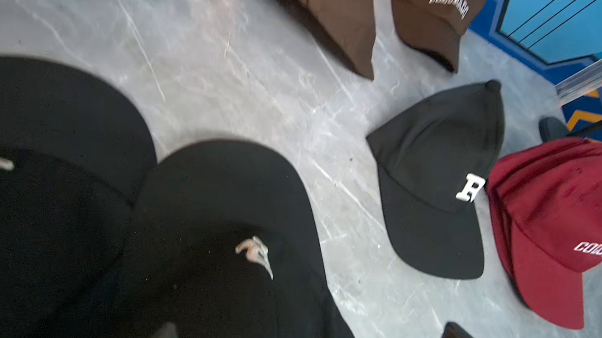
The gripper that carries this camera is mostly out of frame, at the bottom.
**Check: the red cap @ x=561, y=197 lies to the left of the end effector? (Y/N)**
N.

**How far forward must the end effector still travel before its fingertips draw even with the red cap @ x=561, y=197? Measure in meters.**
About 0.250 m.

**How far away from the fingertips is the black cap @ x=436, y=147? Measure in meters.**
About 0.296 m.

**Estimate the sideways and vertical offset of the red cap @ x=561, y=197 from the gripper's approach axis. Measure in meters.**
Right: 0.333 m / down: 0.087 m.

